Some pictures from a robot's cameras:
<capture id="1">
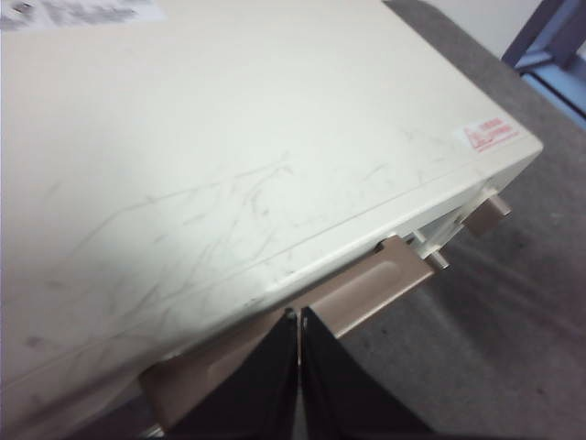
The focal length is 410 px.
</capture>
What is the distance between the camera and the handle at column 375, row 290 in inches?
7.3
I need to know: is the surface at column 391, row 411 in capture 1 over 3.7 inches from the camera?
no
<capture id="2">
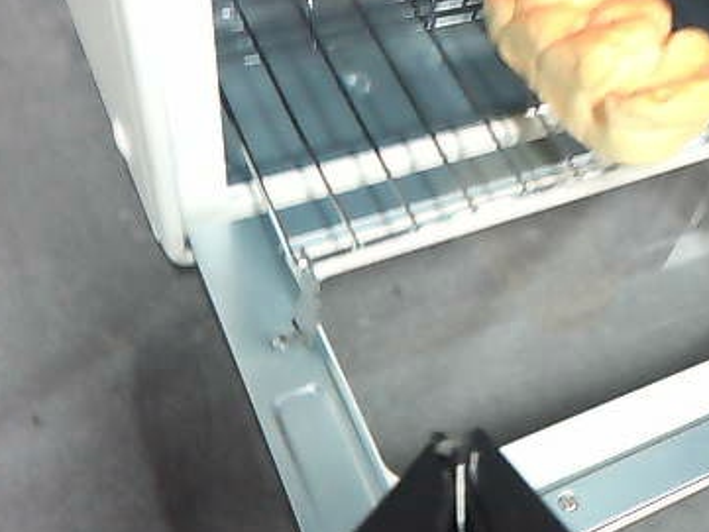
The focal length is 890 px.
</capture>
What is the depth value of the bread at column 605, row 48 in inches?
12.6
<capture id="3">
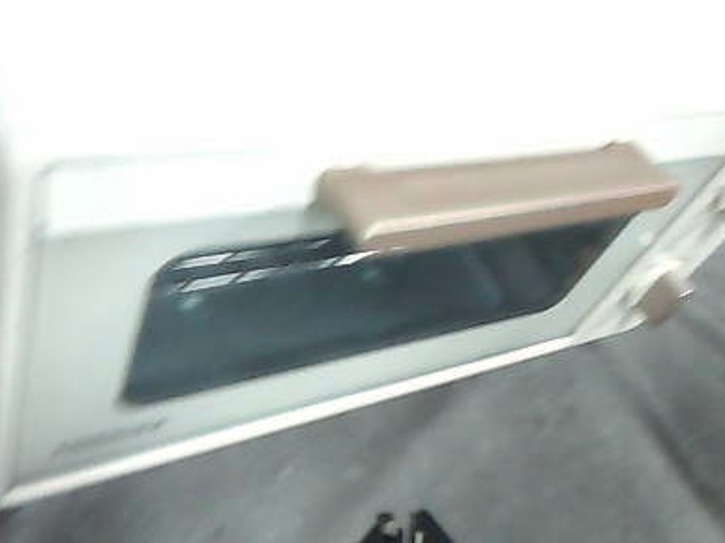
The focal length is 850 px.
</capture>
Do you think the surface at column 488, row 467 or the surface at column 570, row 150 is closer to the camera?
surface at column 570, row 150
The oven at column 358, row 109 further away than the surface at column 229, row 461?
no
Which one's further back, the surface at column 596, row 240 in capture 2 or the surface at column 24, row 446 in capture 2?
surface at column 596, row 240 in capture 2
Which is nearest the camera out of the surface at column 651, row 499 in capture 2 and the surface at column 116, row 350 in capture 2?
surface at column 651, row 499 in capture 2
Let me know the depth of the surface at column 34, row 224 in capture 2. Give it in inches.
15.6
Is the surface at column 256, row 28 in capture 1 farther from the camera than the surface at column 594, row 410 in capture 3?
no
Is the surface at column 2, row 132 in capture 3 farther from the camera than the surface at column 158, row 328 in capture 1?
yes
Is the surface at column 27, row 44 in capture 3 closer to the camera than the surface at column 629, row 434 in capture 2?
yes
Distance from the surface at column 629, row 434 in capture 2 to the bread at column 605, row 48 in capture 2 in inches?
5.6
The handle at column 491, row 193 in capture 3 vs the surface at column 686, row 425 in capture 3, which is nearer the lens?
handle at column 491, row 193 in capture 3
